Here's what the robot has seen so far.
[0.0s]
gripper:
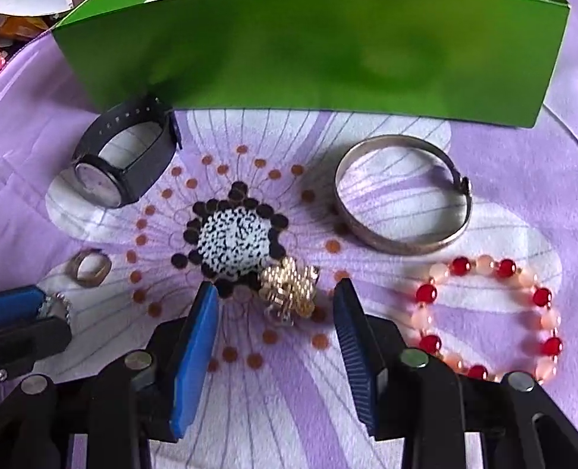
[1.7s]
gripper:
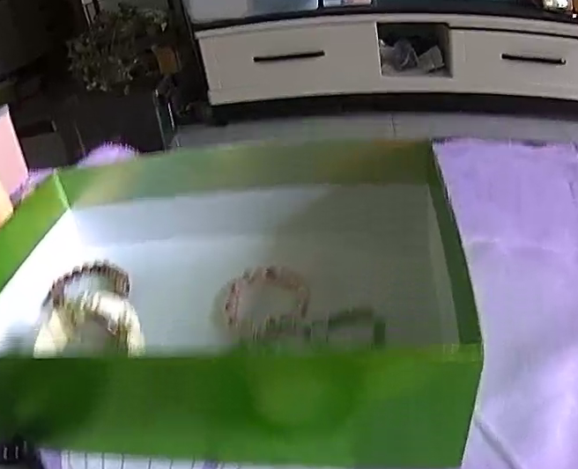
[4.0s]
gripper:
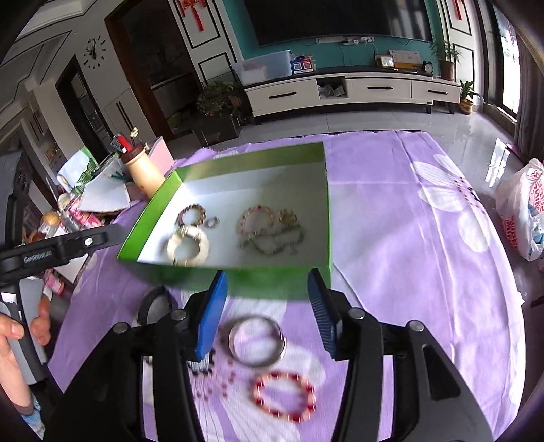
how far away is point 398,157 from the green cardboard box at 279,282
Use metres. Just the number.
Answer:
0.332
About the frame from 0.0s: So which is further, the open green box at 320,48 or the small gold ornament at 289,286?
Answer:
open green box
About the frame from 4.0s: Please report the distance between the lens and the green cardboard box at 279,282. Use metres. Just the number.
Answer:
0.180
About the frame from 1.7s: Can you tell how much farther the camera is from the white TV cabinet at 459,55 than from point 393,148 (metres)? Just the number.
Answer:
1.373
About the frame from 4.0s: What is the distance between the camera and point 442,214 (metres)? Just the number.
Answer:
0.223
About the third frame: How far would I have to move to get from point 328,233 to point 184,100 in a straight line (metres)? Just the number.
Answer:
3.807
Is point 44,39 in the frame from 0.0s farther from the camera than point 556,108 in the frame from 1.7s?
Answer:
nope
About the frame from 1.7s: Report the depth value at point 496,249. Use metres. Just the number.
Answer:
0.362
